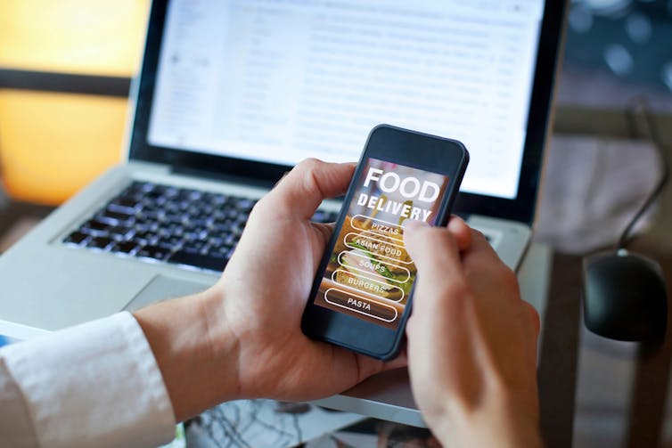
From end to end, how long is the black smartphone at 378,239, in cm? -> 12.7 cm
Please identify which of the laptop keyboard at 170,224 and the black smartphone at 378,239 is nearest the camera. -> the black smartphone
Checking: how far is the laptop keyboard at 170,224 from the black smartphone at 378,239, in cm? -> 19.1 cm
